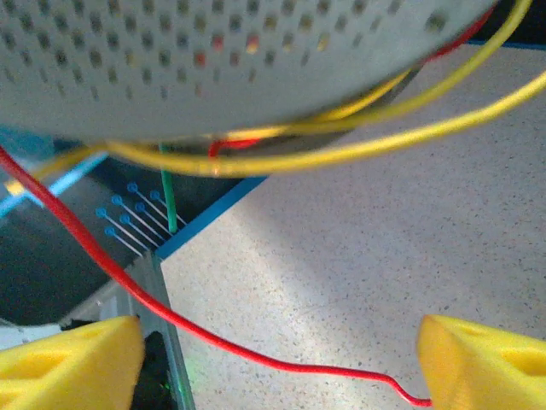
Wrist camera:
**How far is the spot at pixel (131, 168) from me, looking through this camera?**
0.596 meters

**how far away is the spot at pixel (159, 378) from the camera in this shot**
0.441 meters

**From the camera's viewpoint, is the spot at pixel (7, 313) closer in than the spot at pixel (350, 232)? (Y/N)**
N

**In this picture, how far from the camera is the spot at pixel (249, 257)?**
0.526 meters

